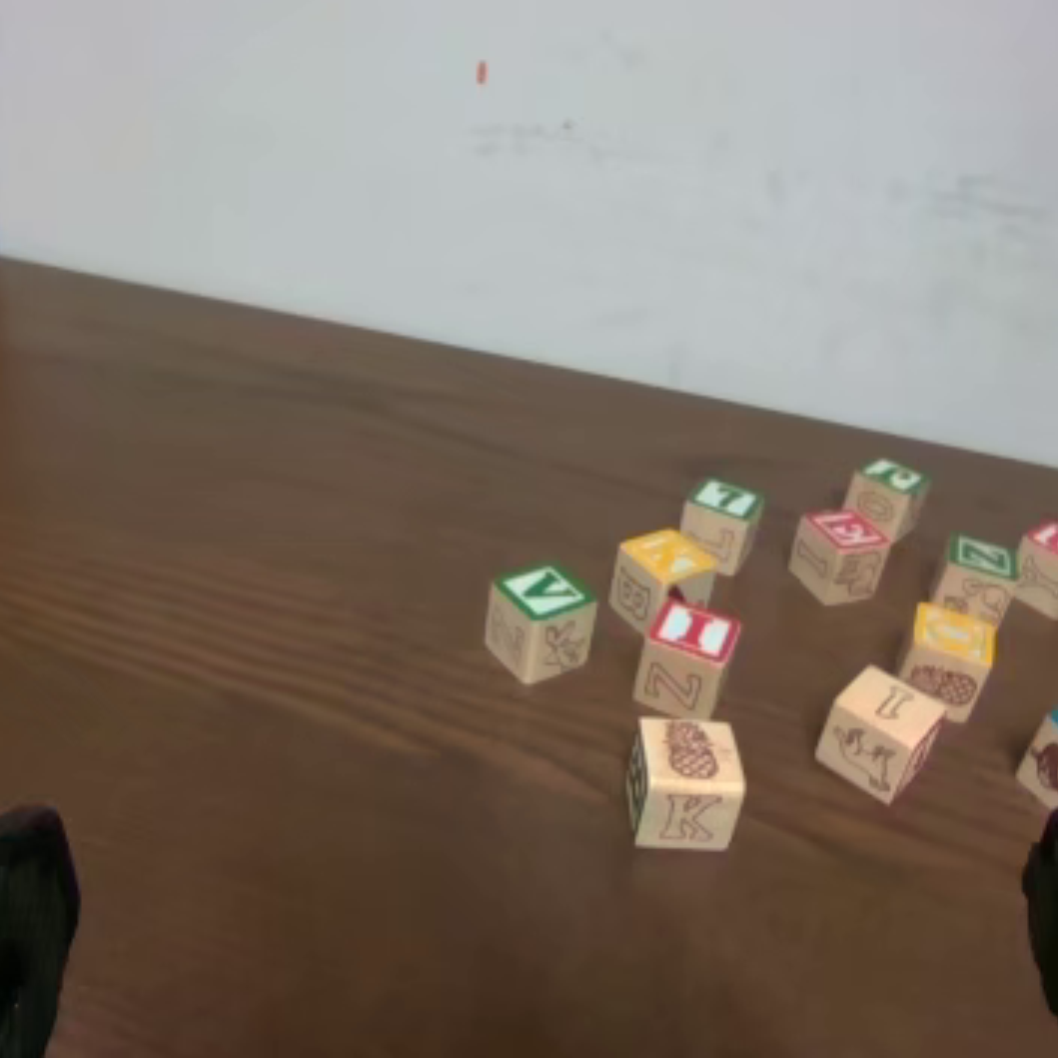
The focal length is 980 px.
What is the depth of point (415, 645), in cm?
37.8
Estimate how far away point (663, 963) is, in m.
0.273
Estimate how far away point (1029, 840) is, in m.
0.330
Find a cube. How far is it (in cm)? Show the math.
Pixel: (885, 717)
Edge pixels: (852, 780), (907, 683)
Span in the image = sqrt((907 - 852)^2 + (780 - 683)^2) = 112 px
Actual span ≈ 3.9 cm
Distance from the camera = focal length * actual span / span in the image = 980 * 3.9 / 112 = 34.1 cm
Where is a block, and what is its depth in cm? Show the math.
Pixel: (687, 762)
Edge pixels: (682, 846), (690, 720)
Span in the image = sqrt((690 - 682)^2 + (846 - 720)^2) = 126 px
Actual span ≈ 3.9 cm
Distance from the camera = focal length * actual span / span in the image = 980 * 3.9 / 126 = 30.3 cm
